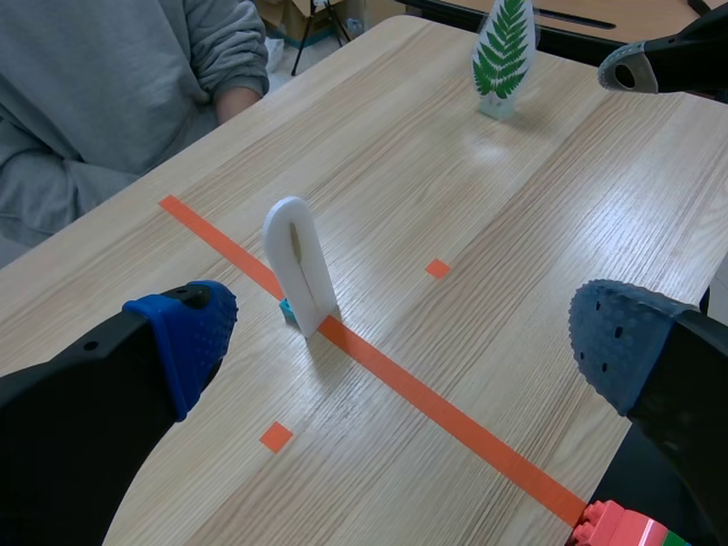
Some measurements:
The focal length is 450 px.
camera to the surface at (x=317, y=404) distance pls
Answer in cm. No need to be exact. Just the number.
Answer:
38
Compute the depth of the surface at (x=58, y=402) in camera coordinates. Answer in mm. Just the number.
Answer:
66
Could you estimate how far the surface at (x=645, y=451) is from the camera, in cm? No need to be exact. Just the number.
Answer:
33
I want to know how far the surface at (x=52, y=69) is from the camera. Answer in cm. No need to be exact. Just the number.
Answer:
61
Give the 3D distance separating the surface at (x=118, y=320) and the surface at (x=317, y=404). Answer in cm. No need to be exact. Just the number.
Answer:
31
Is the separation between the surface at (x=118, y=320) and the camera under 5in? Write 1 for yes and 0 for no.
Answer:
1
